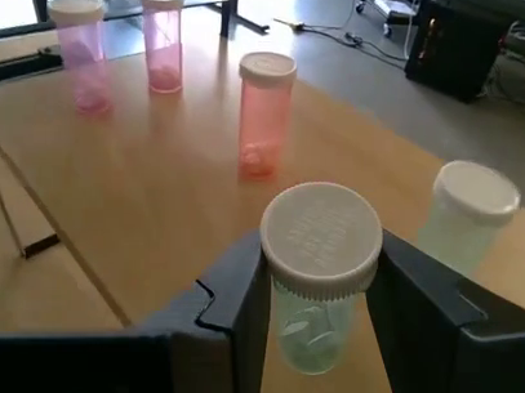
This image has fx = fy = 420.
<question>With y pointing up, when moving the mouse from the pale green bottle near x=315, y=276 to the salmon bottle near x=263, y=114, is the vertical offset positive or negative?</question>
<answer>positive</answer>
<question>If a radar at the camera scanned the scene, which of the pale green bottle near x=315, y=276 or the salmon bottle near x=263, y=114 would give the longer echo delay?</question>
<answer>the salmon bottle</answer>
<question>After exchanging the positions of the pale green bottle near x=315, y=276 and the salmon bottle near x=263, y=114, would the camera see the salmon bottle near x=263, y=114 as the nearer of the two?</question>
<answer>yes</answer>
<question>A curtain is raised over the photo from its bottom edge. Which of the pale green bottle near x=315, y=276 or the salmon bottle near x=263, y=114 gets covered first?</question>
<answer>the pale green bottle</answer>
